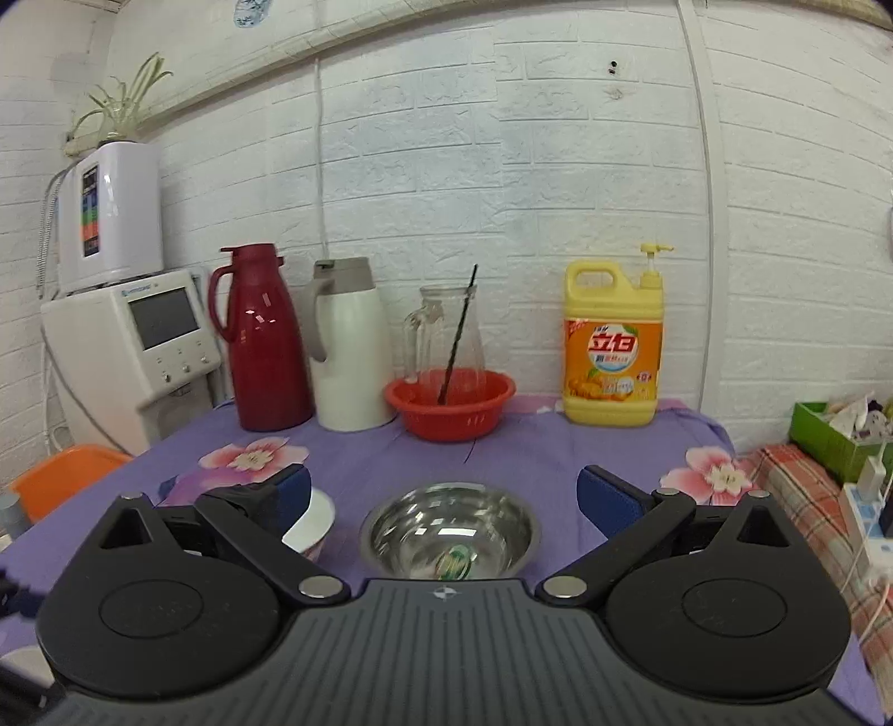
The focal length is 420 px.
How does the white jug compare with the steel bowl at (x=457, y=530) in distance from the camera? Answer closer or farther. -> farther
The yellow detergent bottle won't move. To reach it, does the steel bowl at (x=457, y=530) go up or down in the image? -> up
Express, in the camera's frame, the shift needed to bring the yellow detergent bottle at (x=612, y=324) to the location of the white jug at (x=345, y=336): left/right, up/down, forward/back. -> left 36.8 centimetres, down 1.5 centimetres and forward 4.2 centimetres
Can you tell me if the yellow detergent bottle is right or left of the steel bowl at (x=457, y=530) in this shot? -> right
